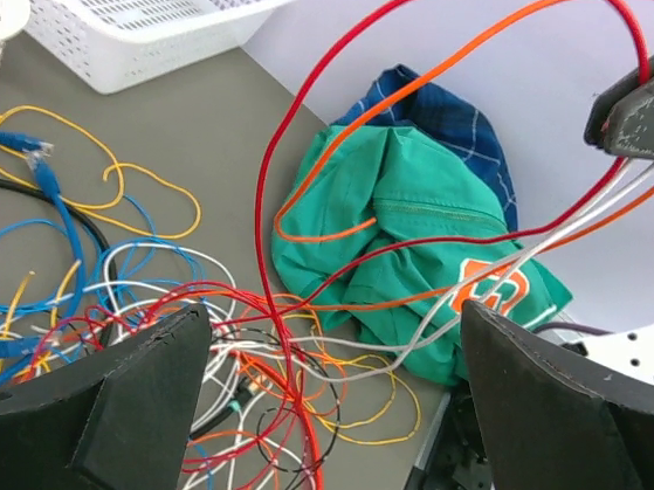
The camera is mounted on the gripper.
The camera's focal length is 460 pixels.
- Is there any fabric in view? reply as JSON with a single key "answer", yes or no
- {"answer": "yes"}
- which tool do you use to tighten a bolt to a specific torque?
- A torque wrench
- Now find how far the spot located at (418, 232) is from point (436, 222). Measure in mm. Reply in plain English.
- The segment joining point (436, 222) and the spot located at (418, 232) has a length of 23 mm.
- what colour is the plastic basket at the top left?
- White
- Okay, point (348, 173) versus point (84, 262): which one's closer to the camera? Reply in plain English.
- Of point (348, 173) and point (84, 262), the one in front from the camera's view is point (84, 262).
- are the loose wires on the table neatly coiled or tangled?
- They're tangled in a messy pile.
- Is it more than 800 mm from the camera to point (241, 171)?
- no
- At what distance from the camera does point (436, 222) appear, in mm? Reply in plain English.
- Relative to the camera, point (436, 222) sits at a depth of 447 mm.
